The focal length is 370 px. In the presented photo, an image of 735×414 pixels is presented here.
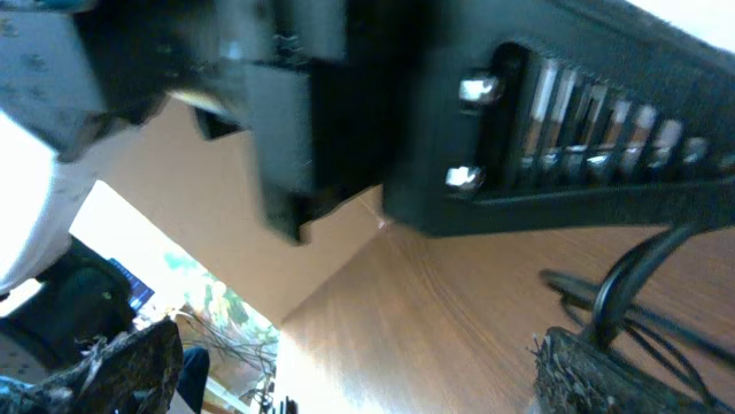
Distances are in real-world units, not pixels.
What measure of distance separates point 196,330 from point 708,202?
2.88 metres

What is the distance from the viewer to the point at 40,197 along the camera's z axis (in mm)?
186

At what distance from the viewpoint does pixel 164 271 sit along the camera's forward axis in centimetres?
243.2

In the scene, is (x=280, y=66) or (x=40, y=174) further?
(x=40, y=174)

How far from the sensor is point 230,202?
0.92 meters

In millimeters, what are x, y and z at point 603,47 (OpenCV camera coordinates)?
(40, -27, 62)

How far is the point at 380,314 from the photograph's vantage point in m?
0.69

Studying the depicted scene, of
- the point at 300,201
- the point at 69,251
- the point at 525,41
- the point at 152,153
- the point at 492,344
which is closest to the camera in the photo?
the point at 525,41

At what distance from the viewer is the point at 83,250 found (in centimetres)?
33.3

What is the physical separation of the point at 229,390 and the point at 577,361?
288.8cm

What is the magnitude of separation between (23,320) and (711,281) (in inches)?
22.87

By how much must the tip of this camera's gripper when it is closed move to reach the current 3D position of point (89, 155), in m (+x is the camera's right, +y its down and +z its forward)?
(-0.136, -0.060, 0.088)

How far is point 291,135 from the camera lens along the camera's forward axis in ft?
0.24

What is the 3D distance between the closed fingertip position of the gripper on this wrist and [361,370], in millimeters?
558

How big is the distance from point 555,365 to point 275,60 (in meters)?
0.09

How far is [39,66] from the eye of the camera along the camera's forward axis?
127 mm

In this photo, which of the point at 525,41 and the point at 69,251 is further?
the point at 69,251

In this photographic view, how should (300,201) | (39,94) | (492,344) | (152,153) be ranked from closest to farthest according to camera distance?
(300,201) < (39,94) < (492,344) < (152,153)

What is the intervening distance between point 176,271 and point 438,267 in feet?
7.44

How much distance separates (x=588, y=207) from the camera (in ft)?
0.26

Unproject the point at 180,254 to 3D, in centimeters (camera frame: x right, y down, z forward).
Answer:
(-120.2, 31.4, 243.3)

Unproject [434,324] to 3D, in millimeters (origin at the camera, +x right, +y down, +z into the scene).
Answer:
(106, 178, 562)

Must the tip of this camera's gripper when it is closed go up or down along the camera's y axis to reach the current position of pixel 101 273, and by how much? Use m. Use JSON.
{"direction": "down", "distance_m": 0.025}

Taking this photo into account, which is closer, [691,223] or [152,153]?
[691,223]

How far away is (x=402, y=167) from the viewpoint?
8.8cm

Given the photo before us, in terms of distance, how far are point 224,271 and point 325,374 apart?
428mm

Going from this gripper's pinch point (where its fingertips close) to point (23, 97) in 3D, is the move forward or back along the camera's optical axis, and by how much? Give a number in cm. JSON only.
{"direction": "forward", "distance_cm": 4.5}
